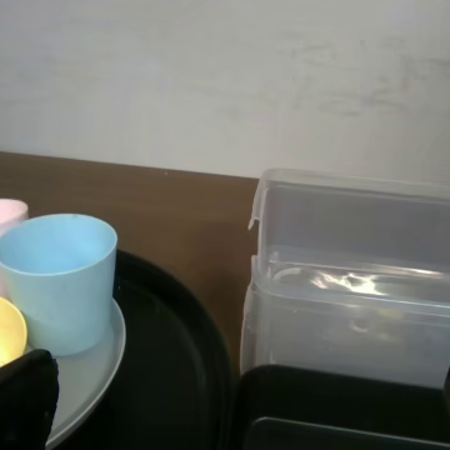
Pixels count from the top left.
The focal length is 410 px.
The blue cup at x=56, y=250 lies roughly 9.7 in from the fingertips.
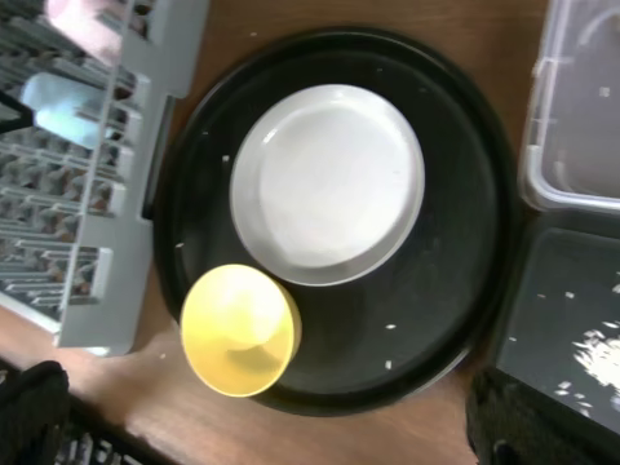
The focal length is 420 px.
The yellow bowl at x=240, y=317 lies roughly 13.7 in from the fingertips.
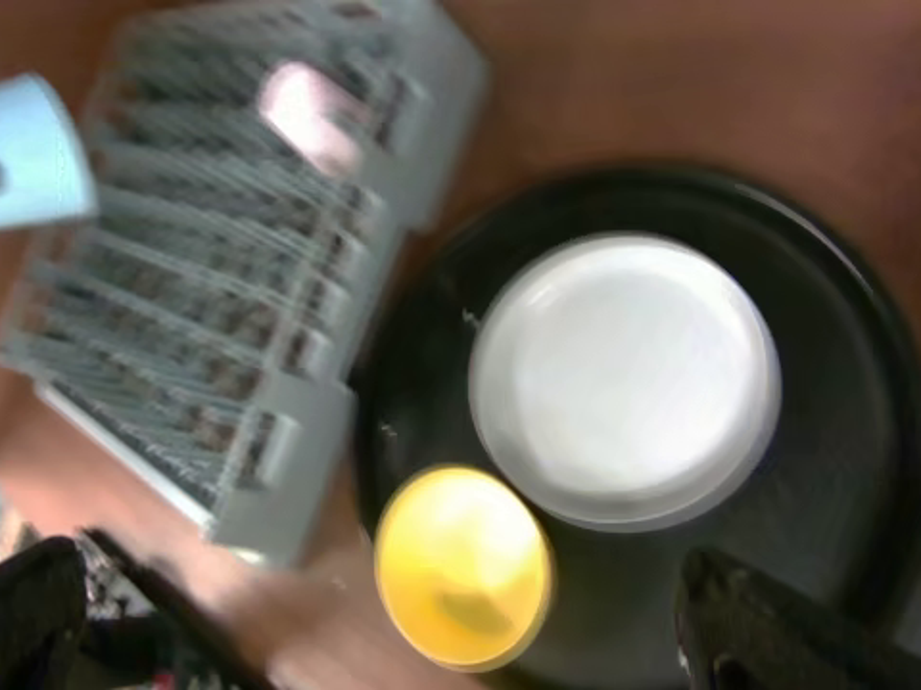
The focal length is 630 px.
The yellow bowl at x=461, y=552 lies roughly 14.8 in from the fingertips.
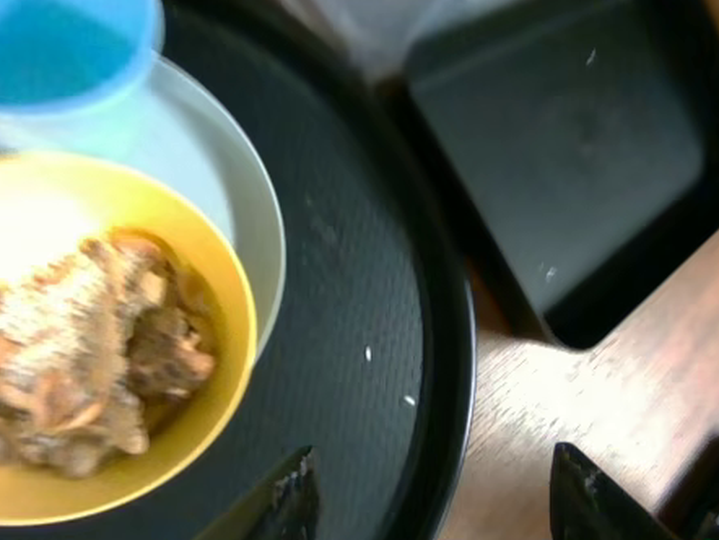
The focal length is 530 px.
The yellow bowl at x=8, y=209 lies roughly 7.3 in from the fingertips.
